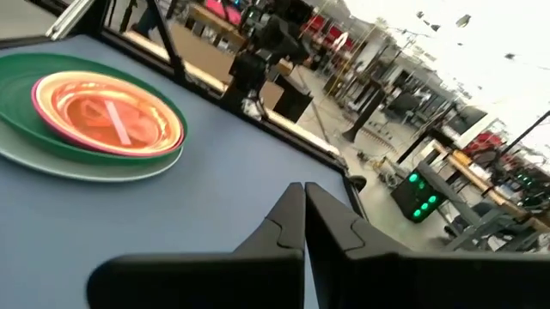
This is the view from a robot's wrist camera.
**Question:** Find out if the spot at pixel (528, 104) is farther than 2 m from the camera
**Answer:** Yes

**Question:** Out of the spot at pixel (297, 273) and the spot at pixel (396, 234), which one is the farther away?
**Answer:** The spot at pixel (396, 234)

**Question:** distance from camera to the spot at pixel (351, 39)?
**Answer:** Roughly 5.2 m

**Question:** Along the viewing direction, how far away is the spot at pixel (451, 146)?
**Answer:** Roughly 3.5 m

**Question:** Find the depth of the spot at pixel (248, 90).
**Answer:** Roughly 0.7 m

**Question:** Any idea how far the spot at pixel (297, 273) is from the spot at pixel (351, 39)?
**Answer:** Roughly 5.8 m

